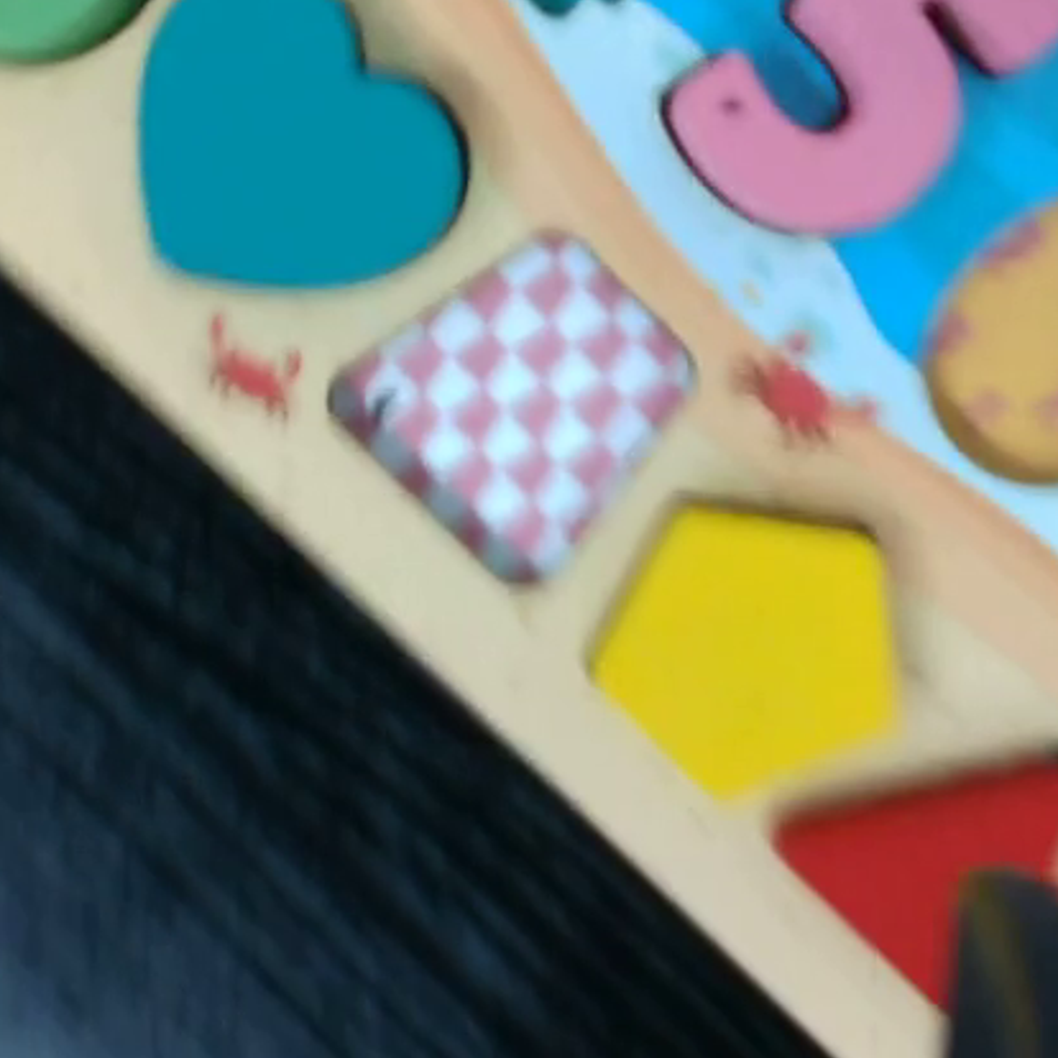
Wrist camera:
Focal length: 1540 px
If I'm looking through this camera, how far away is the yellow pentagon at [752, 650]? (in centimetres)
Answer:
18.7 centimetres, roughly.
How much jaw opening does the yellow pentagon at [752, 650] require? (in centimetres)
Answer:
Best guess: 3.6 centimetres.
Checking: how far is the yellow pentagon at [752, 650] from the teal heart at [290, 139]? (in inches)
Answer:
My estimate is 3.2 inches.
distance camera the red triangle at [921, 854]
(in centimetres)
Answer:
Approximately 19.2 centimetres.
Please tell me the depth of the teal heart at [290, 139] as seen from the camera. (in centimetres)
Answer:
Around 17.5 centimetres.
